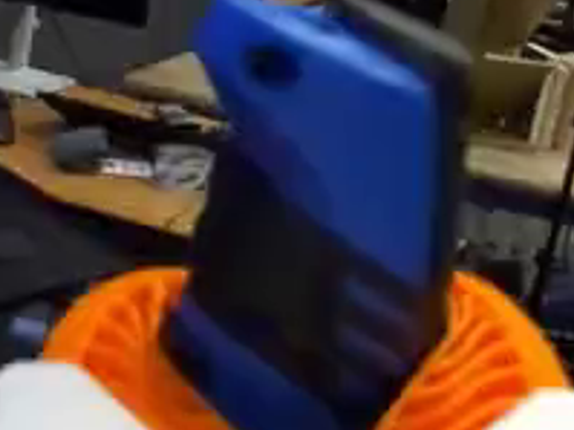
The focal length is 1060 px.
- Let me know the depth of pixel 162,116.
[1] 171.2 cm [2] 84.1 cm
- [1]
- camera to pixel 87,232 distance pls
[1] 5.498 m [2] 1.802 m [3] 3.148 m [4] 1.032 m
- [4]
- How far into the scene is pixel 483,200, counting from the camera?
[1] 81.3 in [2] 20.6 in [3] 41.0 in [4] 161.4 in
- [1]
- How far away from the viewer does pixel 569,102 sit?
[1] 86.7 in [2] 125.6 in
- [1]
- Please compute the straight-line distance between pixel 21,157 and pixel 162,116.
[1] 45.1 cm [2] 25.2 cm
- [2]
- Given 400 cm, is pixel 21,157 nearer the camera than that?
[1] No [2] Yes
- [2]
